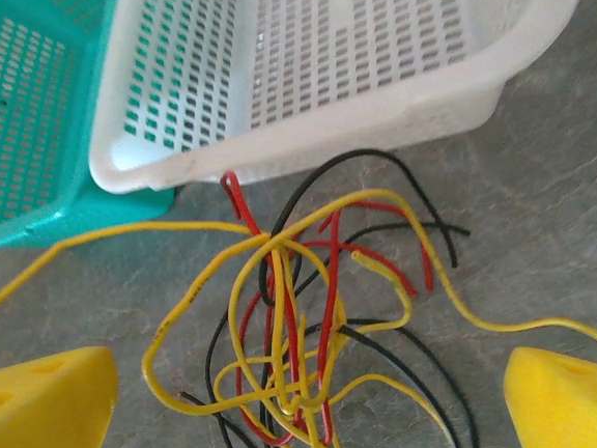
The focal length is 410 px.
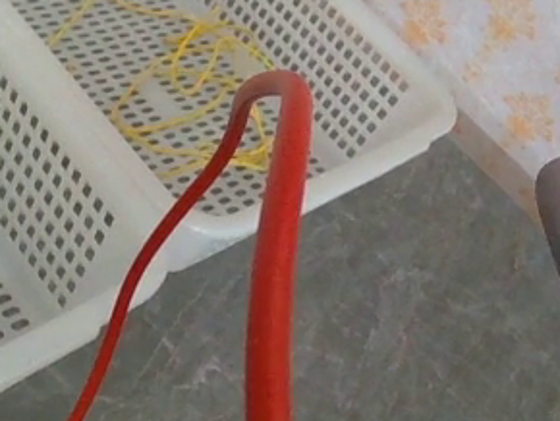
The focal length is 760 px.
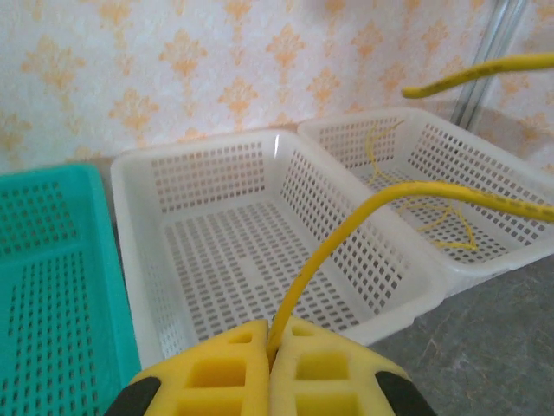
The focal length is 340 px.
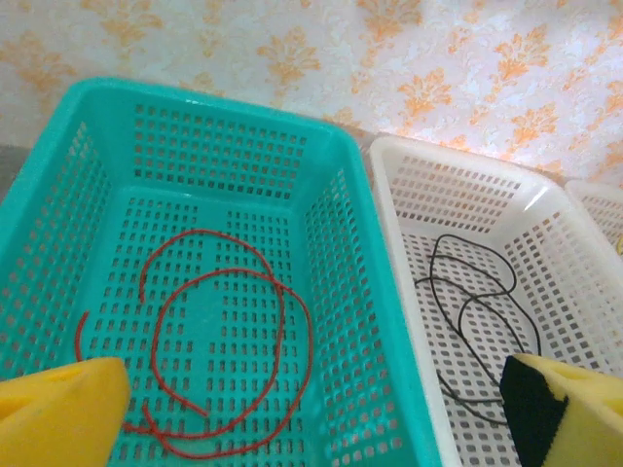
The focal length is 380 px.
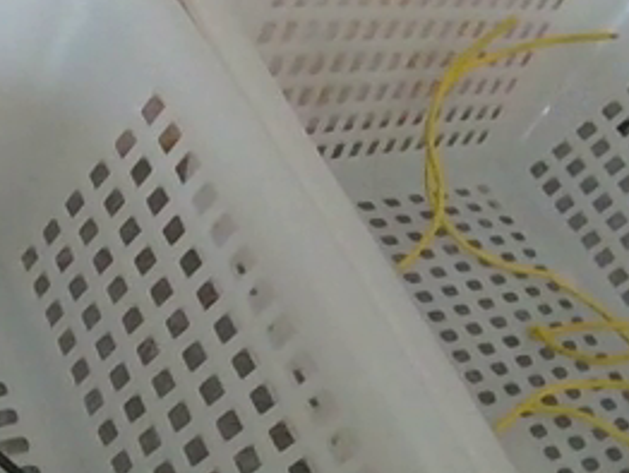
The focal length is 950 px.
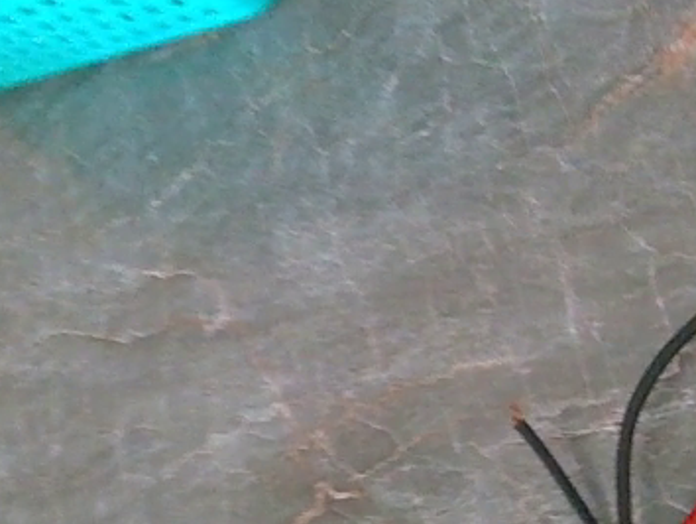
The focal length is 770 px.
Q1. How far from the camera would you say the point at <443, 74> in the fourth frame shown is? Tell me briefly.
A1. About 37.3 cm.

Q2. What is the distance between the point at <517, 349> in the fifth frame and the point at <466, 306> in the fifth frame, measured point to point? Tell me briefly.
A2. I'd say 2.7 cm.

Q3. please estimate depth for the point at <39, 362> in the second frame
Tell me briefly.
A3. That's 31.8 cm.

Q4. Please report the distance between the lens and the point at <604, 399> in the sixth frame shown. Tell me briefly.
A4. It's roughly 17.9 cm from the lens.

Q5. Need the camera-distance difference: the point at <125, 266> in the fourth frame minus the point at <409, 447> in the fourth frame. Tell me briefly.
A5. 12.3 cm more distance.

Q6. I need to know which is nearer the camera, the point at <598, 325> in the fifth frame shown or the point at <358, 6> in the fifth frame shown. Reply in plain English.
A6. Going with the point at <358, 6> in the fifth frame shown.

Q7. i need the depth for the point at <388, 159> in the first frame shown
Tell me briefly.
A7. It's 26.3 cm away.

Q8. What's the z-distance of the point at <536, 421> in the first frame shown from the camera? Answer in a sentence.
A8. The point at <536, 421> in the first frame shown sits about 8.2 cm away.

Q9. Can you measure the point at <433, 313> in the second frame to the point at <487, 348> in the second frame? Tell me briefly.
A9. It's about 4.8 cm.

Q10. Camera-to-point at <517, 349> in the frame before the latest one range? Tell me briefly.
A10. Estimated at 40.7 cm.

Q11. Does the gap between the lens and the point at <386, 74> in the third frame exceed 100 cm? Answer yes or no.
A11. No.

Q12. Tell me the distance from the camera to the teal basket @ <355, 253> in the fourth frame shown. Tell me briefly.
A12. Around 32.3 cm.

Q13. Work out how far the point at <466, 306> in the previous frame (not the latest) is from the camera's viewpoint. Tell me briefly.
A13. Roughly 40.8 cm.

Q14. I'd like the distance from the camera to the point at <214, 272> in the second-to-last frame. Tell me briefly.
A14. 24.2 cm from the camera.

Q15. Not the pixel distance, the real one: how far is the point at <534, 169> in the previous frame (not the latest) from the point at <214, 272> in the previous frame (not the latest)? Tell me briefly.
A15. 26.8 cm or so.

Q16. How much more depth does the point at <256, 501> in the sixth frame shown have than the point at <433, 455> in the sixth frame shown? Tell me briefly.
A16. The gap is 3.1 cm.

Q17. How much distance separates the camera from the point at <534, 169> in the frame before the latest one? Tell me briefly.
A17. Looks like 47.4 cm.

